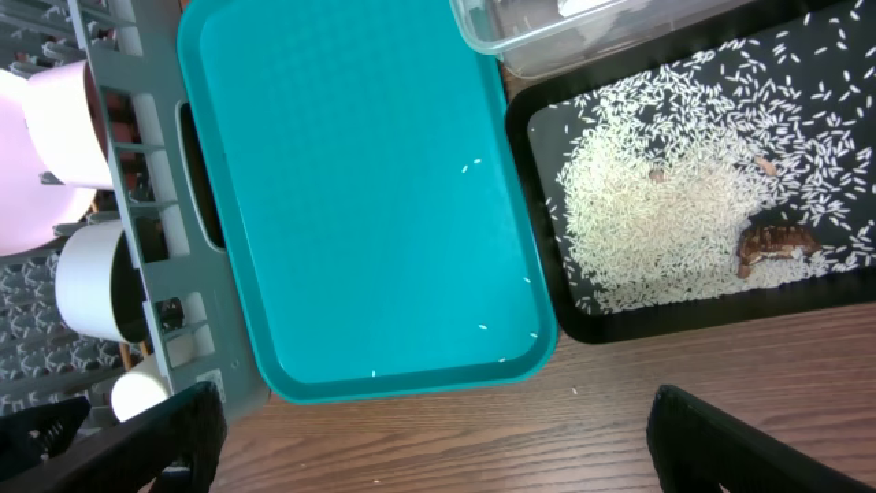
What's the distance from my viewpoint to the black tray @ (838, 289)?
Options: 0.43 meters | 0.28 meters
0.28 meters
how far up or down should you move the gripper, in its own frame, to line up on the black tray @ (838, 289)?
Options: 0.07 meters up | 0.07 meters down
0.07 meters down
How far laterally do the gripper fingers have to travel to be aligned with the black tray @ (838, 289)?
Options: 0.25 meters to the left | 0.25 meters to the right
0.25 meters to the right
